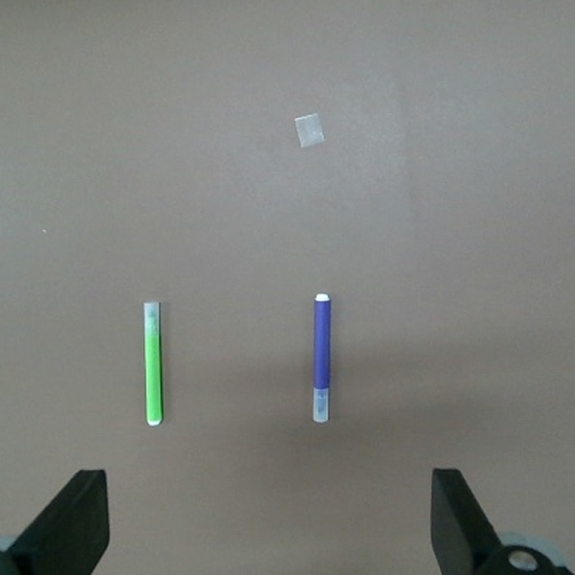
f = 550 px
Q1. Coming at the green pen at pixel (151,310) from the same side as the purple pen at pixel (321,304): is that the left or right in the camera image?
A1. Right.

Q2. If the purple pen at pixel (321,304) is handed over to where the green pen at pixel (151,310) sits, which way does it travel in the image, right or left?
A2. Left.

